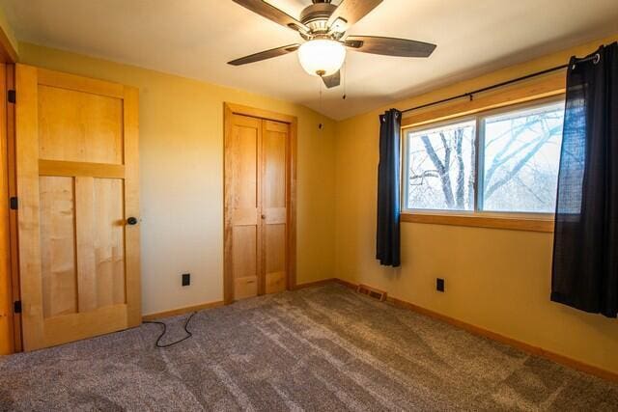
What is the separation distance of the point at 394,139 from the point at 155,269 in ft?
8.96

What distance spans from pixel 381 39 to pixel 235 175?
2165mm

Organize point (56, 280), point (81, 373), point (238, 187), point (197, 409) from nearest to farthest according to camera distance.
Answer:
point (197, 409), point (81, 373), point (56, 280), point (238, 187)

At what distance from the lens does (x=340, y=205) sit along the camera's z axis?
4070 mm

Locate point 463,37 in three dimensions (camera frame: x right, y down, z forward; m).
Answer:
(1.09, -1.19, 2.08)

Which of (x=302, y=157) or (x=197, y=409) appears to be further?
(x=302, y=157)

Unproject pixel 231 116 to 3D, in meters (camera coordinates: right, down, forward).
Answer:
(-0.84, -0.97, 3.21)

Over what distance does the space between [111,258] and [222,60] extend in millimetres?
1942

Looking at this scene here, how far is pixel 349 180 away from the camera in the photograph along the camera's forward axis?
3930mm

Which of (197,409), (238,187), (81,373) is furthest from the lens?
(238,187)

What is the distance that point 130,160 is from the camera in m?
2.56

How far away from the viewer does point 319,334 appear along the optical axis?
253cm

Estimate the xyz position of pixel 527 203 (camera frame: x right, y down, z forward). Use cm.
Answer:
(174, -2, 235)

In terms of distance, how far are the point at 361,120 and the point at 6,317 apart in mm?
3776

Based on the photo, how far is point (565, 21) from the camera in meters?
1.86

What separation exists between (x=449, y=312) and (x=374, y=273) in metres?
0.96

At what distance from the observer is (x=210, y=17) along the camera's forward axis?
1.97 m

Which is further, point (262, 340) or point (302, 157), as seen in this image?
point (302, 157)

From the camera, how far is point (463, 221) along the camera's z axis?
269 centimetres

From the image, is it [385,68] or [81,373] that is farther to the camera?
[385,68]

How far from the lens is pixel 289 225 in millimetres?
3721

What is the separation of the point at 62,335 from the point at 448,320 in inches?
129

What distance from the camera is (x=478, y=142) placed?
264 cm
